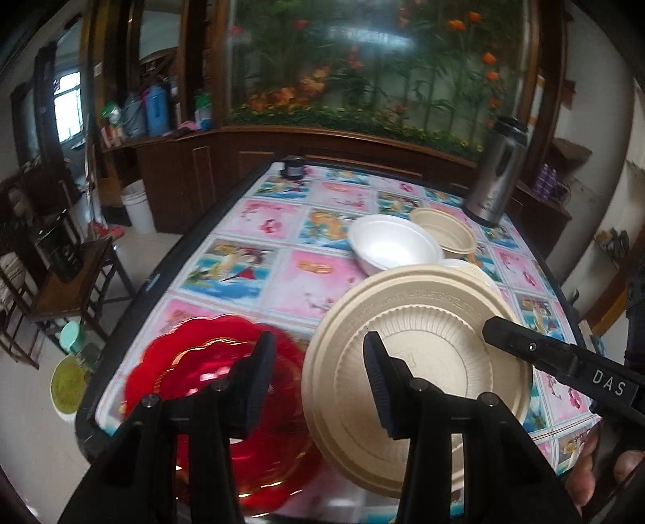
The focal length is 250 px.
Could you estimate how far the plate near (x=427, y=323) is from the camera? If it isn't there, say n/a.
It's roughly 0.156 metres from the lens.
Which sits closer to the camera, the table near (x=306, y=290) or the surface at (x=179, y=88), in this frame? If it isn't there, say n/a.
It's the table near (x=306, y=290).
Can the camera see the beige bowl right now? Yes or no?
yes
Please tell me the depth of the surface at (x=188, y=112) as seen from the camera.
Approximately 1.153 metres.
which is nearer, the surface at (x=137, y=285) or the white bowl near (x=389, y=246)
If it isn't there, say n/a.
the white bowl near (x=389, y=246)
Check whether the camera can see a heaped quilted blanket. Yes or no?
no
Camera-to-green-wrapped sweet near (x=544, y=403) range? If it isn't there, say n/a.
n/a
